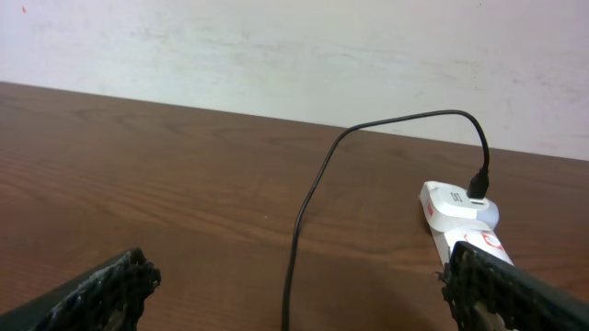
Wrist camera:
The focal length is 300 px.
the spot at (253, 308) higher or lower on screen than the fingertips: Lower.
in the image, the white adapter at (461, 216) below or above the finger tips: Above.
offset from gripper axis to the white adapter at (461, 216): Right by 0.18 m and down by 0.11 m.
